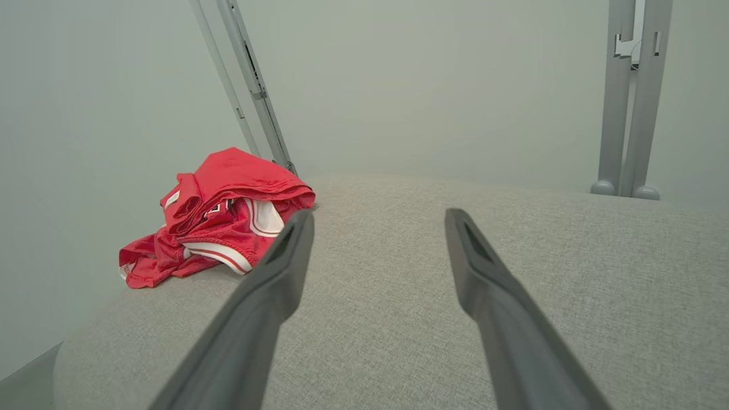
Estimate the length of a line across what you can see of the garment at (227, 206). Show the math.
Real size ≈ 22.8 cm
Edge pixels: (152, 286), (271, 162)
Size in pixels = sqrt((271 - 152)^2 + (286 - 162)^2) = 172 px
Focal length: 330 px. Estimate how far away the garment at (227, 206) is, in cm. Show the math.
Distance = focal length * real size / size in pixels = 330 * 22.8 / 172 = 43.7 cm
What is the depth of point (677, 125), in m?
0.527
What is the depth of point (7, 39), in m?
0.671
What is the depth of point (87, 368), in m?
0.338
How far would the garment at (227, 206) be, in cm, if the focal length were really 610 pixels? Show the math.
Distance = focal length * real size / size in pixels = 610 * 22.8 / 172 = 80.9 cm
